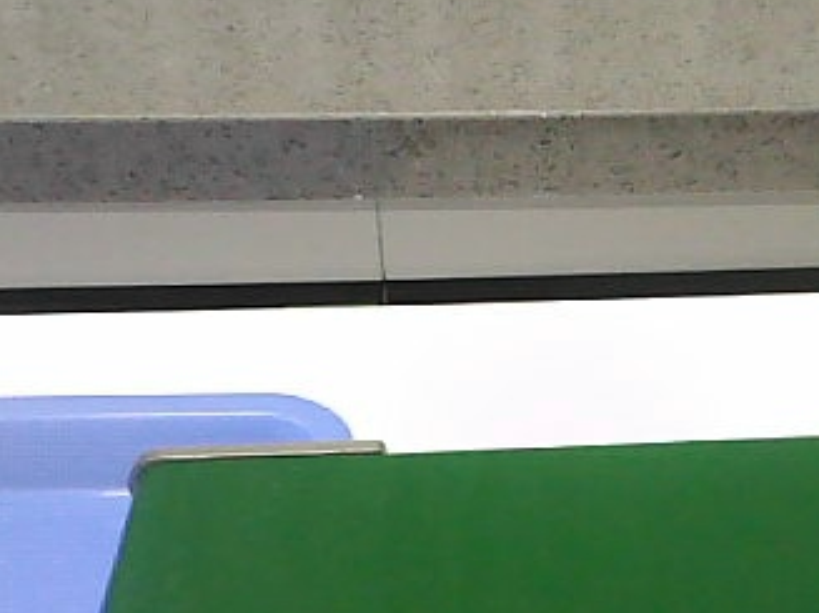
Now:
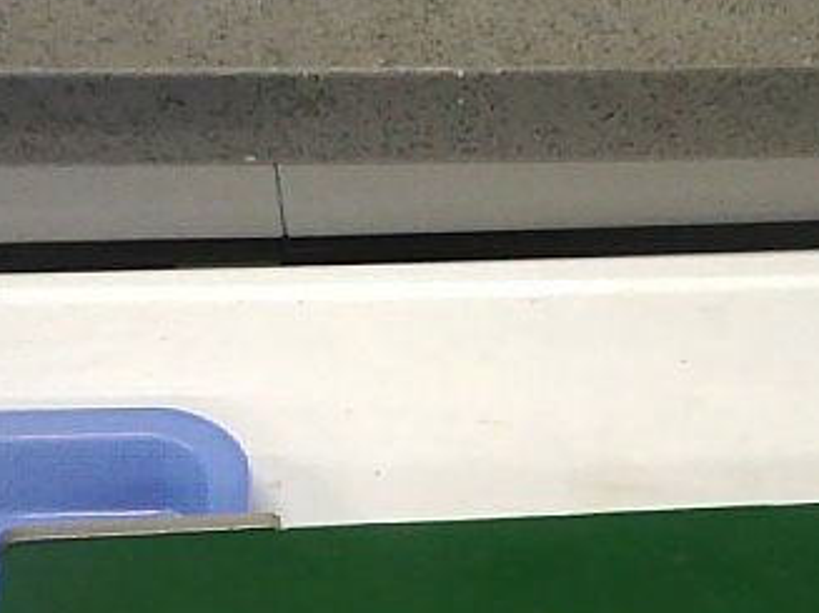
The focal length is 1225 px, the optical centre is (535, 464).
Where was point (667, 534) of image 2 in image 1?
[740, 457]
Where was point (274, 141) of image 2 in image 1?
[380, 180]
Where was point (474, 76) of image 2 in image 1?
[556, 118]
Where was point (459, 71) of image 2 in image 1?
[543, 114]
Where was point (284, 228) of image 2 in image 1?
[382, 271]
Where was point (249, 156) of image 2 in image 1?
[357, 195]
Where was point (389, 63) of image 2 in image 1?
[483, 109]
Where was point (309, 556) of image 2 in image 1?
[413, 471]
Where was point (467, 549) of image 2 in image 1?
[557, 467]
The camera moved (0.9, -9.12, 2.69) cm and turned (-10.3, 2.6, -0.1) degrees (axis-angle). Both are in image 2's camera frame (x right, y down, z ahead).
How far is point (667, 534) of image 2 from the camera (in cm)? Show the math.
Same point in image 1: (740, 457)
Lens distortion: small
Corrected for the turn = (740, 457) rotated by (10.3, -2.6, 0.1) degrees = (686, 235)
Parallax in y = 235 - 534 = -299 px
Pixels from centre = 235 - 464 = -229 px
Depth = (focal length * move down - pixels from centre * move ahead) / parallax = (1225 * (-9.12) - (-229) * 2.69) / (-299) = (-11172 - (-616.01)) / (-299) = -10555.99 / (-299) = 35.3 cm
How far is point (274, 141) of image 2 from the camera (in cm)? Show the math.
Same point in image 1: (380, 180)
Lens distortion: small
Corrected for the turn = (380, 180) rotated by (10.3, -2.6, 0.1) degrees = (312, -68)
Parallax in y = -68 - 141 = -209 px
Pixels from centre = -68 - 464 = -532 px
Depth = (focal length * move down - pixels from centre * move ahead) / parallax = (1225 * (-9.12) - (-532) * 2.69) / (-209) = (-11172 - (-1431.08)) / (-209) = -9740.92 / (-209) = 46.6 cm
